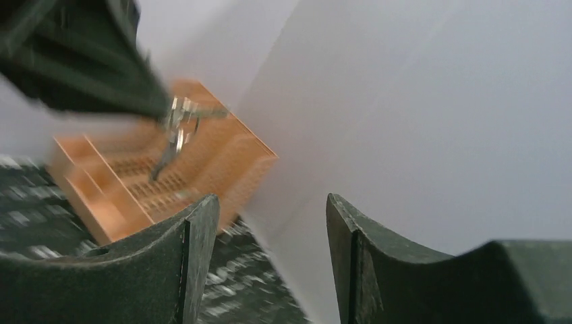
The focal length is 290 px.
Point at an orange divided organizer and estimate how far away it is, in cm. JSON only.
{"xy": [100, 168], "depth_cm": 64.4}
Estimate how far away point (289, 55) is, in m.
0.858
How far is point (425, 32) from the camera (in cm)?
62.4
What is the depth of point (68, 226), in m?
0.578
